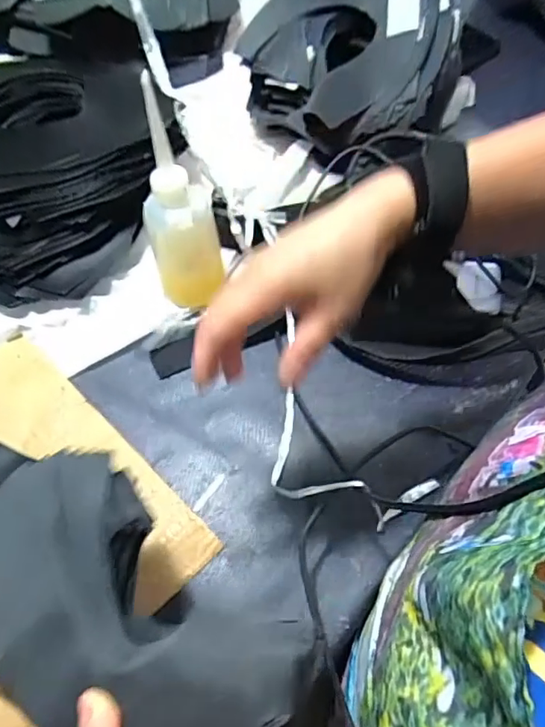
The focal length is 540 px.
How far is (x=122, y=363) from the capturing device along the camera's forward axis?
503 millimetres

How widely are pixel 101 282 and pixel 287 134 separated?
0.251 meters

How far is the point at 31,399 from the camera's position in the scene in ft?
1.602

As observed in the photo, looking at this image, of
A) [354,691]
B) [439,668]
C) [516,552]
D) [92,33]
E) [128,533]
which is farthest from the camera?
[92,33]

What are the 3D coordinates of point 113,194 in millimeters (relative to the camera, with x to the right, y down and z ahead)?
(-145, -144, 539)

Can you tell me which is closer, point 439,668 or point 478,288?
point 439,668

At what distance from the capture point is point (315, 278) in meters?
0.290

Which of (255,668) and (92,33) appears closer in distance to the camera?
(255,668)

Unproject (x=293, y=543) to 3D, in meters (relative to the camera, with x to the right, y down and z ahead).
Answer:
(0.017, 0.148, 0.416)

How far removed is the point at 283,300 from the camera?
29.3cm

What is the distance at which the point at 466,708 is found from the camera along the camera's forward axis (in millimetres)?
167

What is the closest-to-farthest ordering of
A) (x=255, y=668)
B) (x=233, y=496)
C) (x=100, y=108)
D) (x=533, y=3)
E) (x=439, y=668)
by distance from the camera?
(x=439, y=668)
(x=255, y=668)
(x=233, y=496)
(x=100, y=108)
(x=533, y=3)

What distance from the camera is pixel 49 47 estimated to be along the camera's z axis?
2.323 feet

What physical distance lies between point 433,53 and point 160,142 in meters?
0.310

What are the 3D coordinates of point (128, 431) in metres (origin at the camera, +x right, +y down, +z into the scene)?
(-0.125, 0.066, 0.471)

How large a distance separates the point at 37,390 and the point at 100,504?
0.219 m

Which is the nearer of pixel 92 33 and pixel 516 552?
pixel 516 552

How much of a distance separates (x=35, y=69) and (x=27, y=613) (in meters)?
0.521

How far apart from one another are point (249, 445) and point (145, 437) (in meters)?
0.090

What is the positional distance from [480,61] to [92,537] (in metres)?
0.737

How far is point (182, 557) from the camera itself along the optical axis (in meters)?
0.403

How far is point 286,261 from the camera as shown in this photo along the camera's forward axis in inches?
11.44

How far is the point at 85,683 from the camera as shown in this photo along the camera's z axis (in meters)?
0.247
